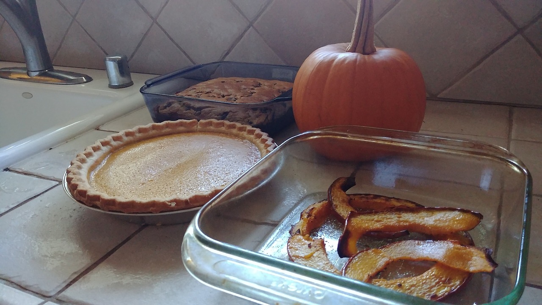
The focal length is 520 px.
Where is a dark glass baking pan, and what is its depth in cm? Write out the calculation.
Position in the image: (220, 109)
Opposite edges: (141, 92), (290, 98)
Size in the image = sqrt((290 - 141)^2 + (98 - 92)^2) = 149 px
Physical size ≈ 19.8 cm
Depth = focal length * physical size / size in the image = 520 * 19.8 / 149 = 69.1 cm
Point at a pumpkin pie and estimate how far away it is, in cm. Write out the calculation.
Position in the image: (165, 165)
Opposite edges: (67, 184), (274, 144)
Size in the image = sqrt((274 - 67)^2 + (184 - 144)^2) = 211 px
Physical size ≈ 23.1 cm
Depth = focal length * physical size / size in the image = 520 * 23.1 / 211 = 56.9 cm
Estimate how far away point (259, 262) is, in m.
0.352
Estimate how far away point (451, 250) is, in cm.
40.4
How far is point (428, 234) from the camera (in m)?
0.441
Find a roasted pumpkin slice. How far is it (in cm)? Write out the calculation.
Position in the image: (419, 252)
Opposite edges: (347, 262), (490, 253)
Size in the image = sqrt((490 - 347)^2 + (262 - 253)^2) = 143 px
Physical size ≈ 11.1 cm
Depth = focal length * physical size / size in the image = 520 * 11.1 / 143 = 40.4 cm
